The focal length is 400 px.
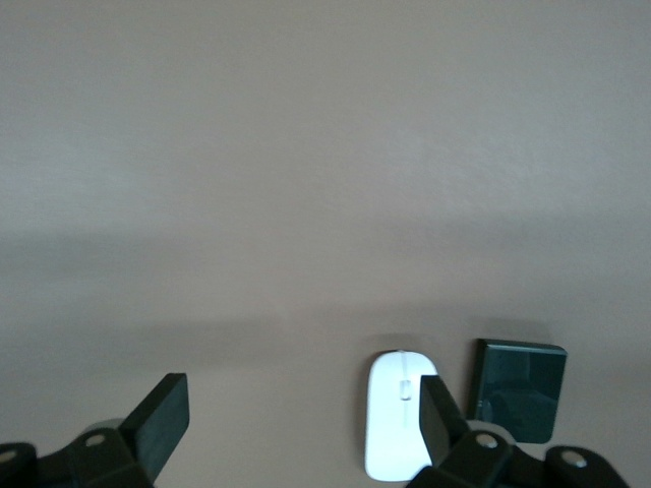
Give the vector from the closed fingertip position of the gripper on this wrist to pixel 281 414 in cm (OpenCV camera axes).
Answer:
(-2.9, 7.4, 15.8)

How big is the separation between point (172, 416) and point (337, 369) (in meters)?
0.20

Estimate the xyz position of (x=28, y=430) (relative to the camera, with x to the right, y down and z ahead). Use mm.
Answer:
(-233, 142, 304)

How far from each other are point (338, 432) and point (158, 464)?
0.23 metres

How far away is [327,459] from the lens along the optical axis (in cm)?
33.1

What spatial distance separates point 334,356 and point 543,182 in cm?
22.5

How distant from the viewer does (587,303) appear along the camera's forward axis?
0.34 metres

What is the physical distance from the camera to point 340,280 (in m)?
0.32

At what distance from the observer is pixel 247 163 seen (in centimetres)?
30.0

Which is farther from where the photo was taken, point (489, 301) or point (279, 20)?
point (489, 301)

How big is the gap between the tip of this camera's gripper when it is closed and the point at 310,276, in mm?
155

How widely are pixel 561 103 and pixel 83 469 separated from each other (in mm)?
377

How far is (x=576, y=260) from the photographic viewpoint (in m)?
0.33

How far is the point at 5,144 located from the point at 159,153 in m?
0.11

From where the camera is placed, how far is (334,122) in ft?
0.99

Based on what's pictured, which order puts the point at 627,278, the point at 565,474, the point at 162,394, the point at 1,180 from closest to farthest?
the point at 565,474
the point at 162,394
the point at 1,180
the point at 627,278

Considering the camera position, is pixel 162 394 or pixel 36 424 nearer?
pixel 162 394

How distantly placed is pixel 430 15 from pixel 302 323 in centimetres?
26.1

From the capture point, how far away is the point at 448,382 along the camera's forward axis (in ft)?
1.10

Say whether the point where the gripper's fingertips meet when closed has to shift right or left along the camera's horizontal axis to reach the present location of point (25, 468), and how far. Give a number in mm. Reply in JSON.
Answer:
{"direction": "left", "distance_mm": 64}

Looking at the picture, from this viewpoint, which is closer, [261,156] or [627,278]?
[261,156]

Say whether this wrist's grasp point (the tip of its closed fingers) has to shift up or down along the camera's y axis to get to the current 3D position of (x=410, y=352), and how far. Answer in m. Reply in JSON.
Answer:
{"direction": "down", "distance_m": 0.022}

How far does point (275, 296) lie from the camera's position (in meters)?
0.31

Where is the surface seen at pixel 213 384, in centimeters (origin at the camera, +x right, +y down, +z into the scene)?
(-9.3, 10.9, 31.5)

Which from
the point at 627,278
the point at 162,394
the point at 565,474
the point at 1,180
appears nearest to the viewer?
the point at 565,474

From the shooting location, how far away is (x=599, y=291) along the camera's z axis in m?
0.34

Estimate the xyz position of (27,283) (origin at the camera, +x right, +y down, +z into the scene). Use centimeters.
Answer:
(-22.6, 2.6, 29.4)
